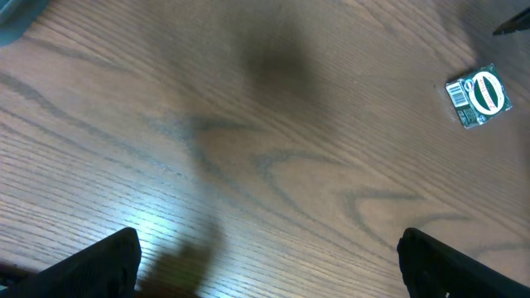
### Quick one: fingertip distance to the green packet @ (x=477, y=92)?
372 millimeters

